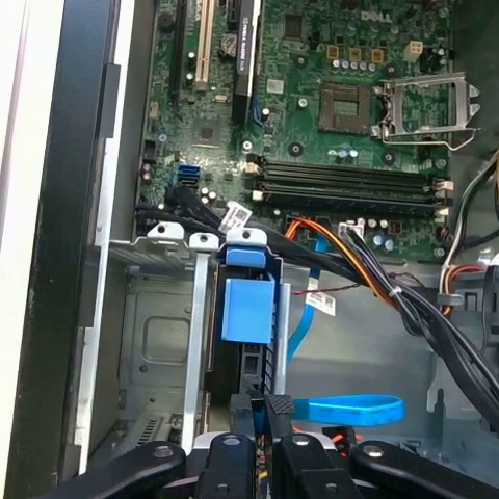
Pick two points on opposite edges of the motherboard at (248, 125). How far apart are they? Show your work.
True size ≈ 22.6 cm
Edges: (146, 123), (438, 131)
Size in the image = √((438 - 146)² + (131 - 123)²) = 292 px
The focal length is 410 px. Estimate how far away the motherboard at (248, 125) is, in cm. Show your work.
Depth = focal length × true size / size in the image = 410 × 22.6 / 292 = 31.7 cm
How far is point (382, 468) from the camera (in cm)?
10.3
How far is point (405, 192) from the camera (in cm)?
32.1
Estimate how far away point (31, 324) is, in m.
0.153
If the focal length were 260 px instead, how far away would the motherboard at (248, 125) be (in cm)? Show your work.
Depth = focal length × true size / size in the image = 260 × 22.6 / 292 = 20.1 cm
